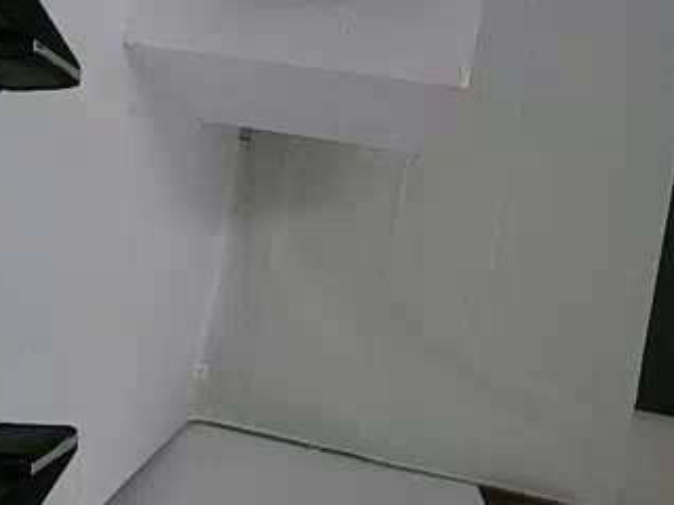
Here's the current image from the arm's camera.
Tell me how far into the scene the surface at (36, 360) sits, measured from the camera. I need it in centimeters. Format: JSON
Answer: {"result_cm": 46.0}
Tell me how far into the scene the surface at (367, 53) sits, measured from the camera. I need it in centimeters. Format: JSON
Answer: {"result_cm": 49.8}
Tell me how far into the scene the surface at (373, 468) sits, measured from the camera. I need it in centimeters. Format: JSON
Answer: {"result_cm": 99.9}
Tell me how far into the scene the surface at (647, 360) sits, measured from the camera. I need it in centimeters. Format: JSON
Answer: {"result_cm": 107.9}
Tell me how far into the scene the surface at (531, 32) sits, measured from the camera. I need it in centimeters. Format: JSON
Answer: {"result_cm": 106.7}
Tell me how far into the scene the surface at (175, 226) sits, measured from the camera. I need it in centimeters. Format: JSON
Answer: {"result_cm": 76.2}
